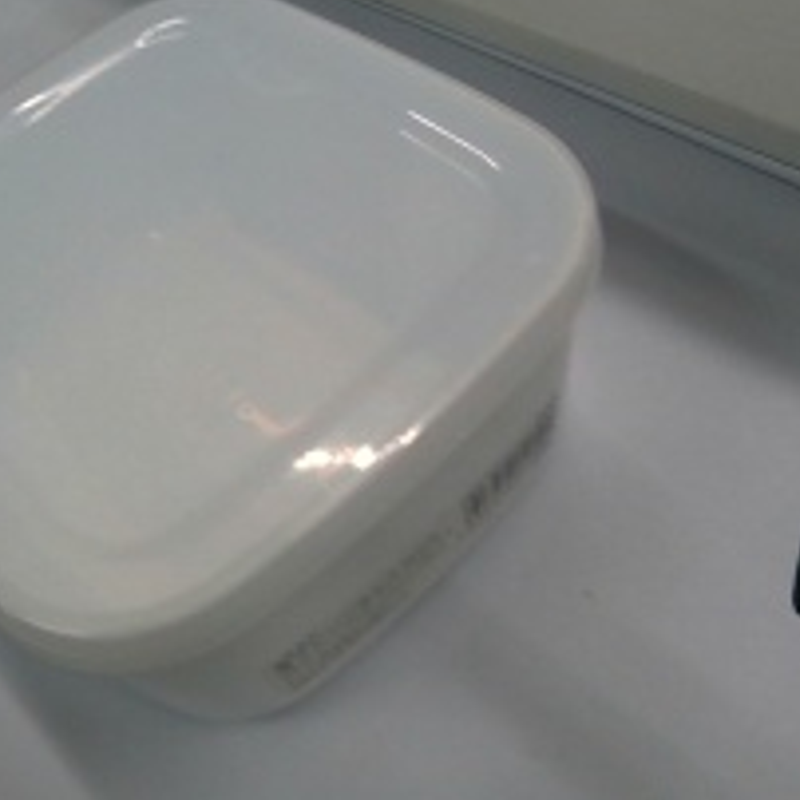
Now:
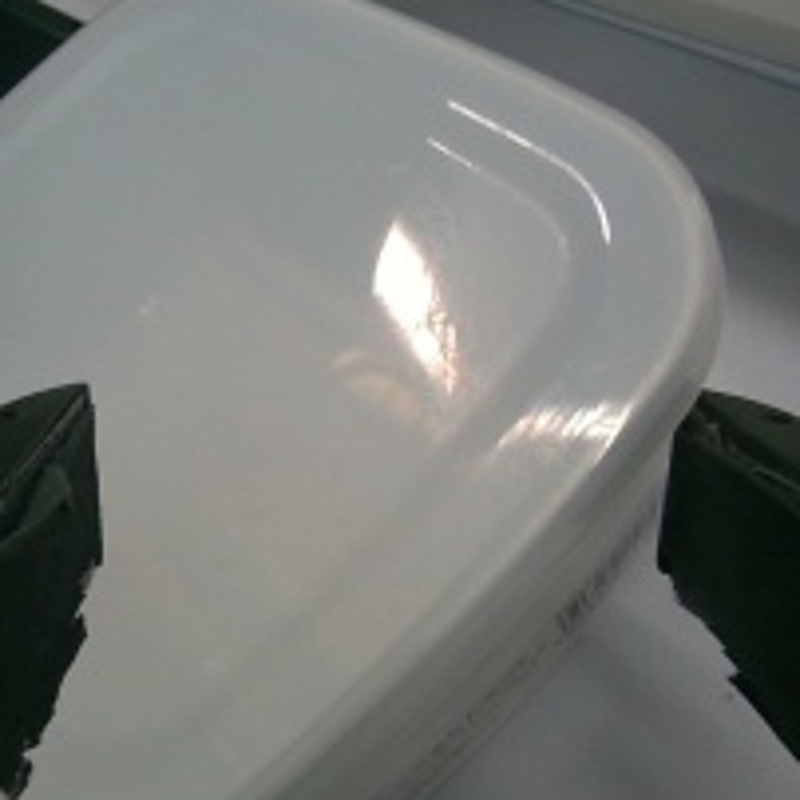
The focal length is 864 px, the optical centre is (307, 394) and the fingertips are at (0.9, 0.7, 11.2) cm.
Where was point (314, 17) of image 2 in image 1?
[293, 28]
